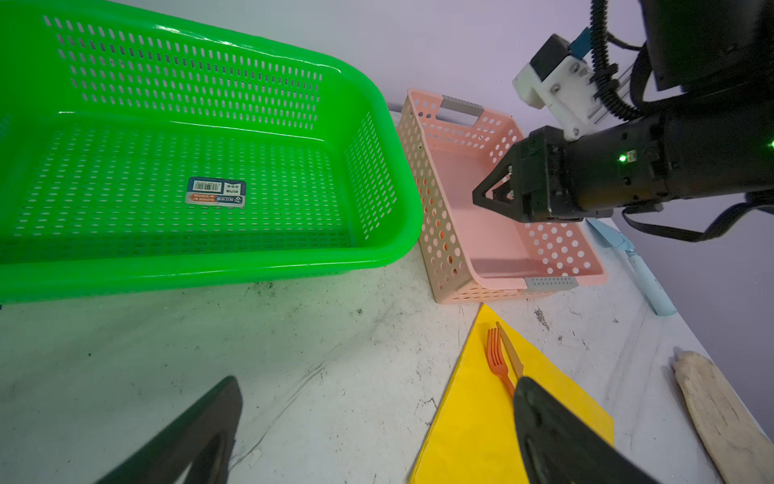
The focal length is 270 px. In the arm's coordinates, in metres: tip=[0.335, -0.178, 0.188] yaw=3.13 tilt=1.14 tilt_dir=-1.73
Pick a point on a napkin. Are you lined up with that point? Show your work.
Napkin: pixel (482, 418)
Spot straight below the gripper: (310, 432)
Offset right in the image ≈ 0.167 m
Offset up in the image ≈ 0.013 m
Image right, in the arm's axes = (cos(yaw), sin(yaw)) = (cos(3.13), sin(3.13)) = (-1.000, 0.012)
Image up, in the arm's axes = (-sin(yaw), cos(yaw)) = (-0.012, -1.000)
Move = offset right * image right + offset up * image up = 0.167 * (-1.000, 0.012) + 0.013 * (-0.012, -1.000) = (-0.167, -0.011) m
Goal = tip + move = (0.335, -0.178) + (-0.167, -0.011) = (0.168, -0.189) m
Distance to move = sqrt((-0.167)^2 + (-0.011)^2) = 0.167 m
Lined up (within 0.02 m)? 0.167 >= 0.02, so no
